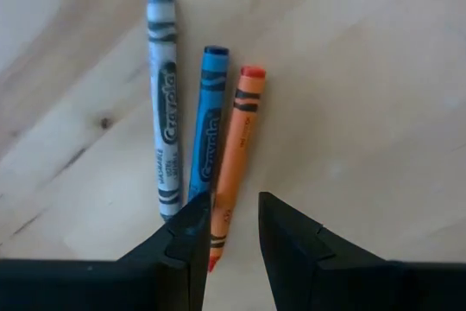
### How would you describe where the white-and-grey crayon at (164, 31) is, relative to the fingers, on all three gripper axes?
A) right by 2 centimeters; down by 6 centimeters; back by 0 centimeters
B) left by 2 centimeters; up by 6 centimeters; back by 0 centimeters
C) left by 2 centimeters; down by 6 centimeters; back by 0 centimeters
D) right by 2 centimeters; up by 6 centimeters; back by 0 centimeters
B

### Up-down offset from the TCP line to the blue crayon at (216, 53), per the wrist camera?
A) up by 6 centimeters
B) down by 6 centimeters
A

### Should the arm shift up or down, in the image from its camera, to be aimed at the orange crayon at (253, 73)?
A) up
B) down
A

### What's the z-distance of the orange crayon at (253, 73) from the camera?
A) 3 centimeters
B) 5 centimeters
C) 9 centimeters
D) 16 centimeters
C

